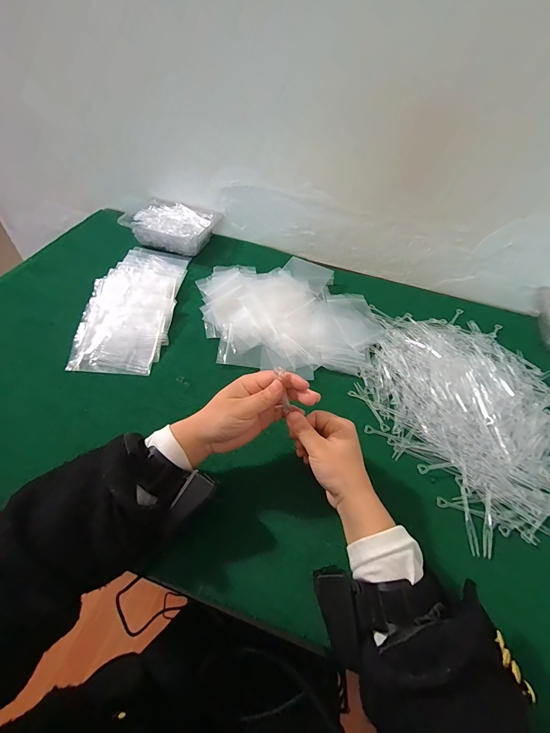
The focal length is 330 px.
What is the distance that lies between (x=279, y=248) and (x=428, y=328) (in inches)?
13.80

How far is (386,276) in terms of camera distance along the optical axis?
0.68 metres

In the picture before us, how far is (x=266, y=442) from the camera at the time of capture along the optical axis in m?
0.43

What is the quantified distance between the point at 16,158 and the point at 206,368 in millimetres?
778

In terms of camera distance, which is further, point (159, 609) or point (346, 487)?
point (159, 609)

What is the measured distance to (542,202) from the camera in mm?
524

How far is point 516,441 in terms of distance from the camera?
43.1 centimetres

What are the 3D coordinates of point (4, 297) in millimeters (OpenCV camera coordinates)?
(-454, -115, 555)

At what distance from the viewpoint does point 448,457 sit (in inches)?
16.68

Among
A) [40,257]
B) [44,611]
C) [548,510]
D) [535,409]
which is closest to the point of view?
[44,611]

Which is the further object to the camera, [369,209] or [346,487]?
[369,209]

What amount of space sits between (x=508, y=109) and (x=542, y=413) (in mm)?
452

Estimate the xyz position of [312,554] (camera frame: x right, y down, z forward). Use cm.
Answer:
(4.0, 20.2, 35.4)

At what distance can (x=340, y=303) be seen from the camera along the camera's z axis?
0.60 metres

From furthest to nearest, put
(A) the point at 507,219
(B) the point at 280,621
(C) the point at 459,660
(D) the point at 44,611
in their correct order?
1. (A) the point at 507,219
2. (B) the point at 280,621
3. (D) the point at 44,611
4. (C) the point at 459,660

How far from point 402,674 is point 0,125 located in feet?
3.81

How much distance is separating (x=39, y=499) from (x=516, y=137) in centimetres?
78.0

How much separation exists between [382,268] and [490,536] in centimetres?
49.0

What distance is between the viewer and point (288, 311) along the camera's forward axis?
0.56m

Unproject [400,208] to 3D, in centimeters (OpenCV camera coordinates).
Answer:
(22.6, -28.6, 59.6)

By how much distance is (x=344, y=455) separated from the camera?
33.4 cm

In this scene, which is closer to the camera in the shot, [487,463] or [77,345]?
[487,463]

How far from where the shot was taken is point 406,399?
0.48 meters
